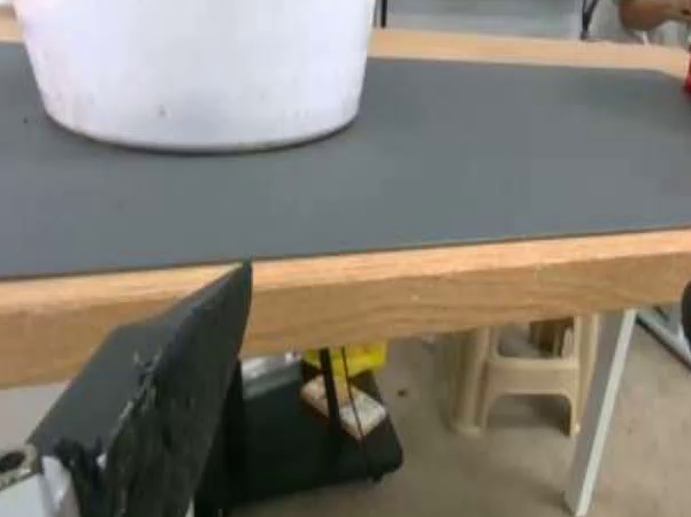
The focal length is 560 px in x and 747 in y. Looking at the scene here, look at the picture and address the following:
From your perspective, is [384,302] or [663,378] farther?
[663,378]

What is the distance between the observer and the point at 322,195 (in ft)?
0.942

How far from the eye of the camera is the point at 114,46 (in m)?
0.296

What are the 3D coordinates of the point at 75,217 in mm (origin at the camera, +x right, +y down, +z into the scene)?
(-114, -12, 256)

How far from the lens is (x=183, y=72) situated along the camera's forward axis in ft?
0.980

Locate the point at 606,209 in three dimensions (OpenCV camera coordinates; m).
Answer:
(0.144, -0.021, 0.294)

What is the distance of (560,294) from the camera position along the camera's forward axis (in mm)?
260

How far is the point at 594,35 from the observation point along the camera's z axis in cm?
214.3

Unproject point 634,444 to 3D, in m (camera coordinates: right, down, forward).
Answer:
(0.770, 0.372, 1.385)

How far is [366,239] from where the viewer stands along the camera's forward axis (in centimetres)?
25.2

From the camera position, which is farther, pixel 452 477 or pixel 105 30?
pixel 452 477

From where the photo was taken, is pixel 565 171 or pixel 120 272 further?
pixel 565 171

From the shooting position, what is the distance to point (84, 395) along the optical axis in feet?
0.296

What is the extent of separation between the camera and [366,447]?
4.133ft

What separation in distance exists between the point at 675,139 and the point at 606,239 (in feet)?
0.688

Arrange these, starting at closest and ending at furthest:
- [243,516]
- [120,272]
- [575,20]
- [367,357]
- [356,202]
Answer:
[120,272]
[356,202]
[243,516]
[367,357]
[575,20]

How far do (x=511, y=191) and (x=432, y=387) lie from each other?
130.6cm

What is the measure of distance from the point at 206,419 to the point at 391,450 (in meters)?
1.187

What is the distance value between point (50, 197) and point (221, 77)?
0.090 meters

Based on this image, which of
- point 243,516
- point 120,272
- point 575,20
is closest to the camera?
point 120,272

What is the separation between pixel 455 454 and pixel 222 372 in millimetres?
1313

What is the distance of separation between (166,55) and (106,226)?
80mm

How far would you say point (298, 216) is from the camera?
268 mm
